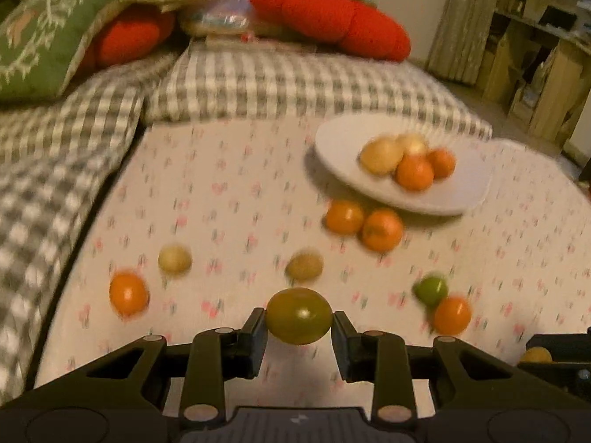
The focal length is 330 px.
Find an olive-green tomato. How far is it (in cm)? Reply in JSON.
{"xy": [298, 315], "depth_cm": 14.0}
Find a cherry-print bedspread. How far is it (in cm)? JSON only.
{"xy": [229, 187], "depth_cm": 34.8}
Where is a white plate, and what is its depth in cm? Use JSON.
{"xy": [462, 200], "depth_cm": 31.3}
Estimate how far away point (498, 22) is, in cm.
164.3
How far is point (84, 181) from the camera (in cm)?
27.9
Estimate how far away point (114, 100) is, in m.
0.356
